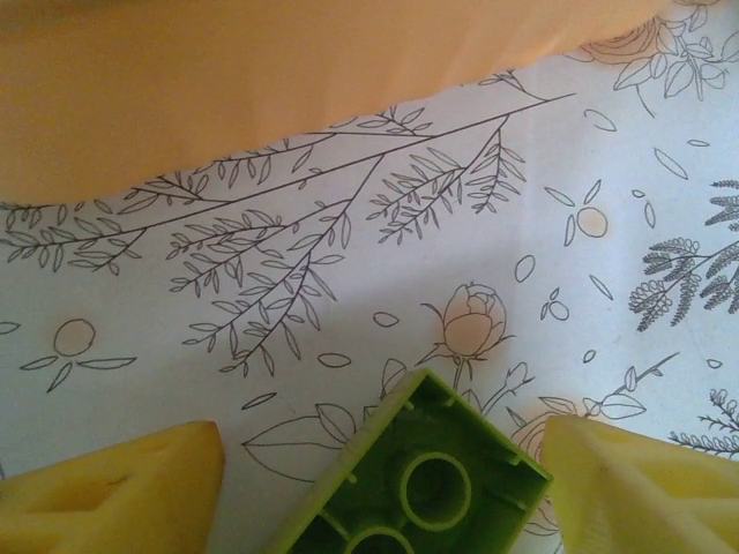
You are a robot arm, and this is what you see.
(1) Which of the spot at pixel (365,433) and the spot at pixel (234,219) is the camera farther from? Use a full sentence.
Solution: Of the spot at pixel (365,433) and the spot at pixel (234,219), the camera is farther from the spot at pixel (234,219).
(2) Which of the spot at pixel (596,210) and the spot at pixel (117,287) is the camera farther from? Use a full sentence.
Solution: Of the spot at pixel (596,210) and the spot at pixel (117,287), the camera is farther from the spot at pixel (596,210).
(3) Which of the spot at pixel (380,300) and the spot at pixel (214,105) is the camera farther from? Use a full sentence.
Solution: Of the spot at pixel (380,300) and the spot at pixel (214,105), the camera is farther from the spot at pixel (380,300).
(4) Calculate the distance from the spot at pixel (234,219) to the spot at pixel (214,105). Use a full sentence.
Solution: The real-world distance between the spot at pixel (234,219) and the spot at pixel (214,105) is approximately 0.033 metres.
